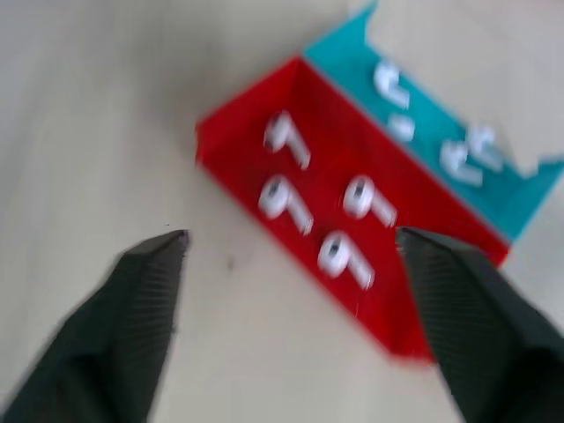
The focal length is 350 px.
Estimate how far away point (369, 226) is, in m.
0.21
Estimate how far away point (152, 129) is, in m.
0.21
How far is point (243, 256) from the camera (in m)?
0.19
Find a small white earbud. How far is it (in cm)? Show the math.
Pixel: (278, 196)
Endpoints: (266, 184), (306, 234)
Size in the image = sqrt((306 - 266)^2 + (234 - 184)^2) = 64 px
Actual size ≈ 3.8 cm
Distance from the camera = focal length * actual size / size in the image = 350 * 3.8 / 64 = 20.8 cm
